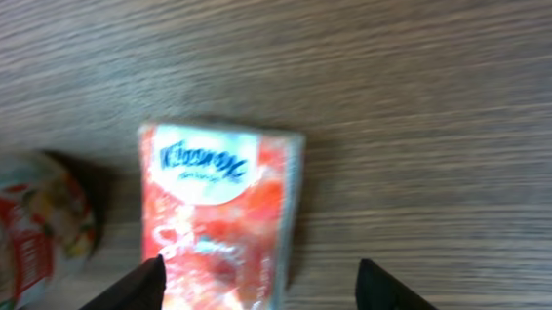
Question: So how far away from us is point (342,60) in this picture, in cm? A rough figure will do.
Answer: 11 centimetres

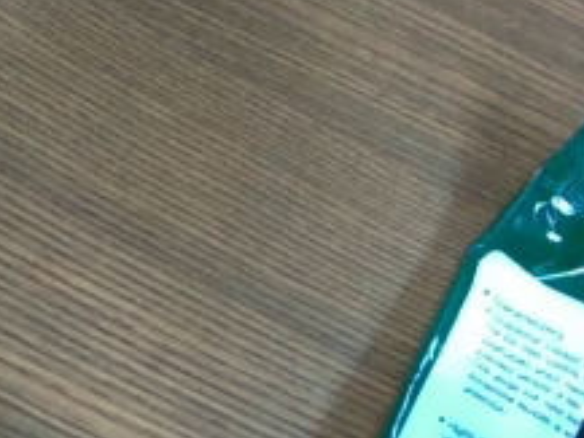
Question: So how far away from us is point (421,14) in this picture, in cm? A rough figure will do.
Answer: 24 centimetres

